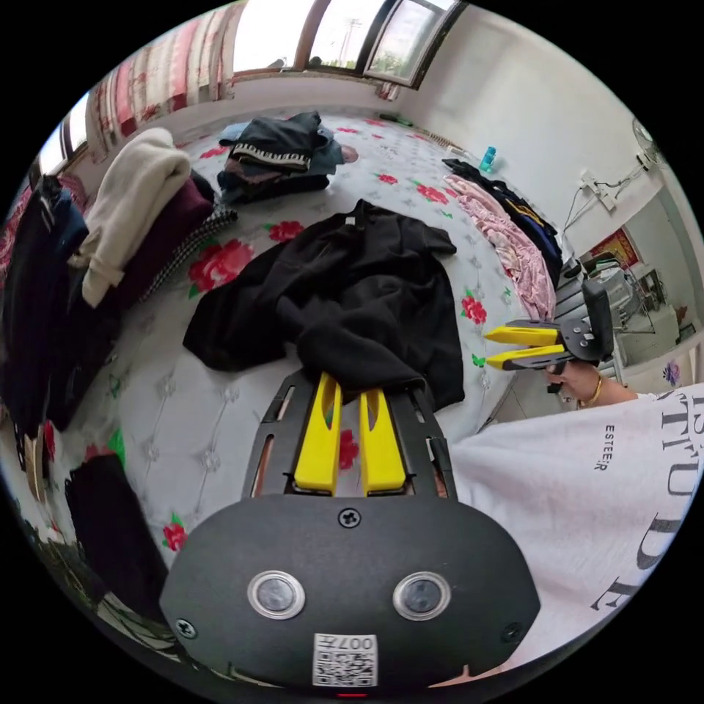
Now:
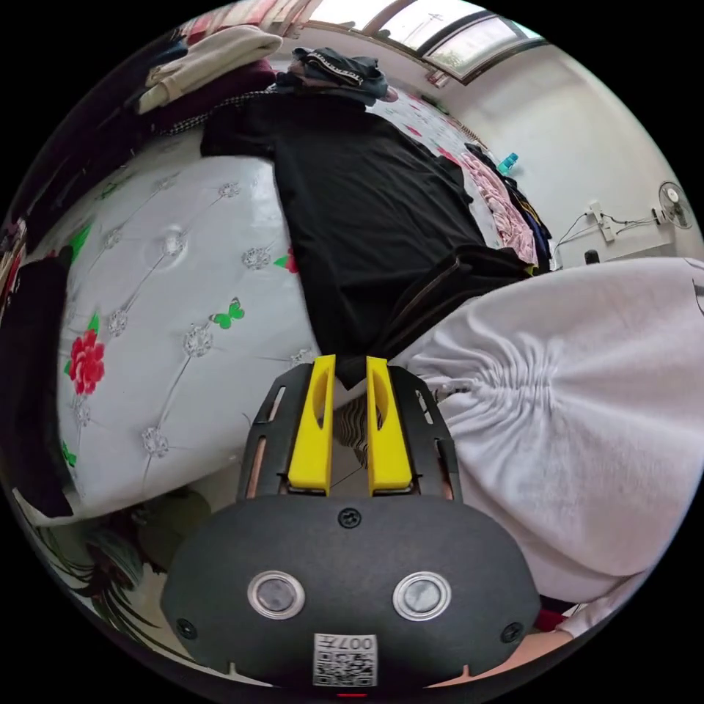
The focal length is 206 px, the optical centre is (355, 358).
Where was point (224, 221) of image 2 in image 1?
[240, 432]
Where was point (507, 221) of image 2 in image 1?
[513, 252]
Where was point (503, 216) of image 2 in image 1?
[507, 249]
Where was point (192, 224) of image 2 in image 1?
[214, 438]
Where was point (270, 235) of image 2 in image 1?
hidden
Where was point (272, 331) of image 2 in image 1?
hidden
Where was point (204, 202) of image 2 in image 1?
[213, 410]
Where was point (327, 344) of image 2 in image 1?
hidden
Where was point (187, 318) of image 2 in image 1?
hidden
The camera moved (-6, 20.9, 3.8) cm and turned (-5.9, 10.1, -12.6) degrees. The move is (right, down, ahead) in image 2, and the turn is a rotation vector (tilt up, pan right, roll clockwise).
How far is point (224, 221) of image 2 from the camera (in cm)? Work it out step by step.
Match in image 1: (240, 432)
Lens distortion: too large to triangulate
Depth by eye ≈ 19.4 cm
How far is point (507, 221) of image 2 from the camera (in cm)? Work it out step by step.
Match in image 1: (513, 252)
Lens distortion: too large to triangulate
Depth by eye ≈ 53.2 cm
